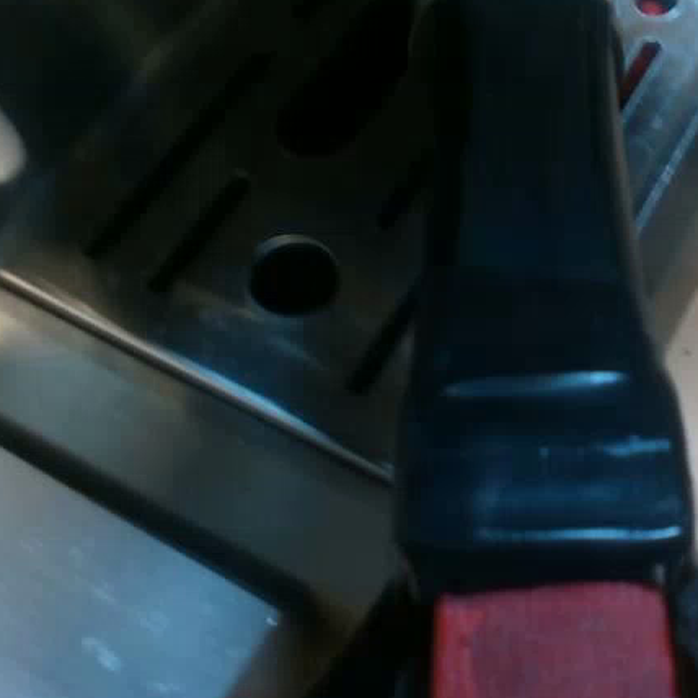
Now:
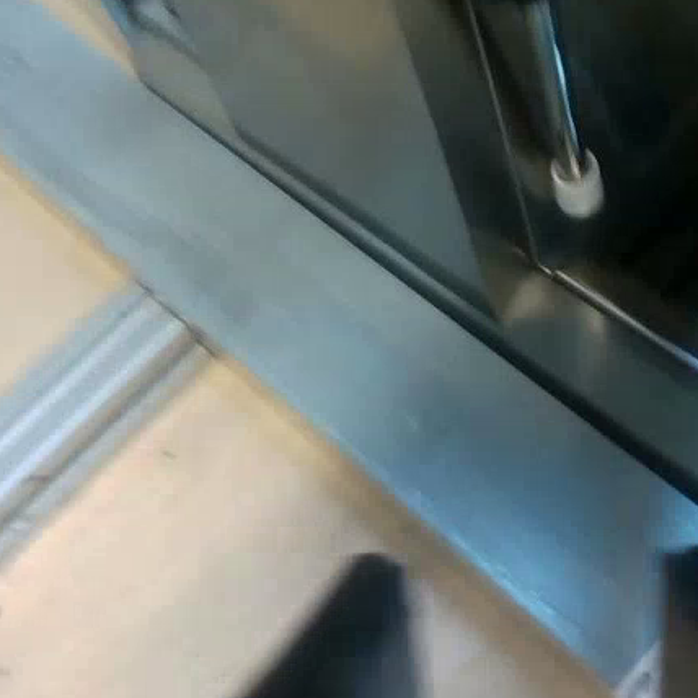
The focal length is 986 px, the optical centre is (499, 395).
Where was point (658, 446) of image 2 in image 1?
[160, 500]
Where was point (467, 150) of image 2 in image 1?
out of view
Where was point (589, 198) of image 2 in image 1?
[2, 155]
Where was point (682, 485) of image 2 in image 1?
[204, 549]
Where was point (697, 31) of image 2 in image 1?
out of view
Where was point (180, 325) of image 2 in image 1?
out of view
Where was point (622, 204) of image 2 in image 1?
[90, 173]
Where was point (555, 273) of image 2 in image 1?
out of view
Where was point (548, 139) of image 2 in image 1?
out of view
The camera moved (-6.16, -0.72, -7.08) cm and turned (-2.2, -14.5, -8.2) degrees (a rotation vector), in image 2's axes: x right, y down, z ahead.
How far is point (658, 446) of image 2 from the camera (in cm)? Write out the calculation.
In image 1: (160, 500)
Lens distortion: small
Without the rotation = (160, 500) rotated by (2.2, 14.5, 8.2) degrees = (414, 428)
Shift in x = 414 - 658 = -244 px
Pixels from centre = 414 - 499 = -85 px
Depth = (focal length × move right - pixels from centre × move ahead) / shift = (986 × (-6.16) - (-85) × (-7.08)) / (-244) = (-6073.76 - 601.8) / (-244) = -6675.56 / (-244) = 27.4 cm
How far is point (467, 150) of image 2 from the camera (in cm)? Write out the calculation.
In image 1: out of view, so can't triangulate
Estimated depth ≈ 24.4 cm
